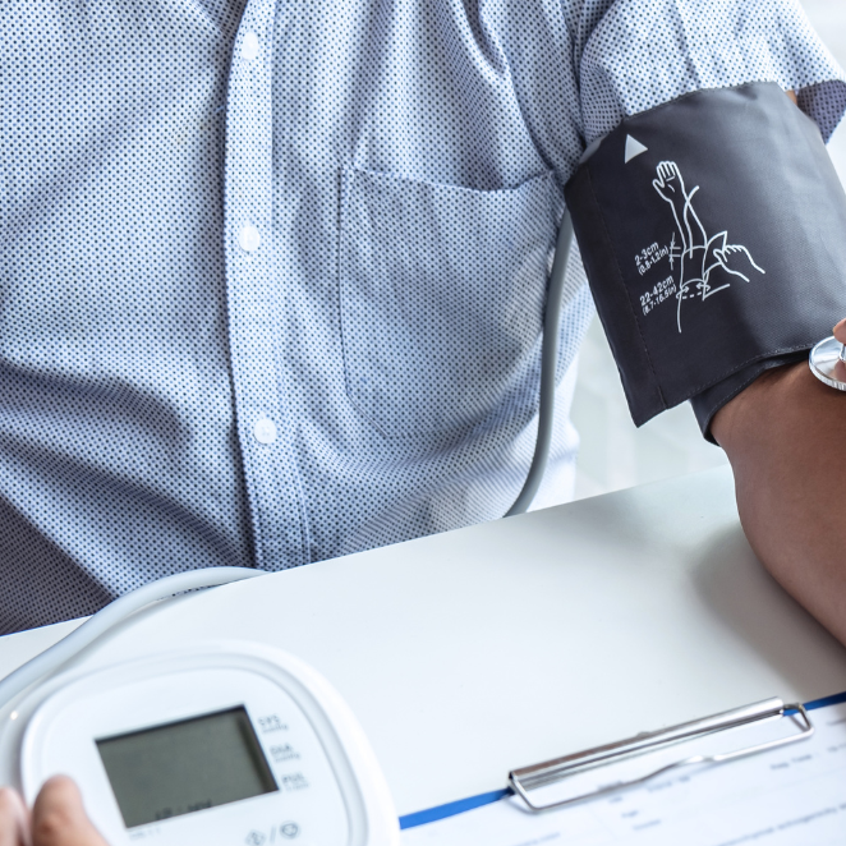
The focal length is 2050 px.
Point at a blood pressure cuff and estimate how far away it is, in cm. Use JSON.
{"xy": [715, 244], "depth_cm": 85.6}
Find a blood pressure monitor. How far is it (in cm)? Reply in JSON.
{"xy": [217, 789], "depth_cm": 62.9}
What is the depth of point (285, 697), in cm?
65.7
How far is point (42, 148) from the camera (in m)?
0.897
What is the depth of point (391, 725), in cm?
70.0
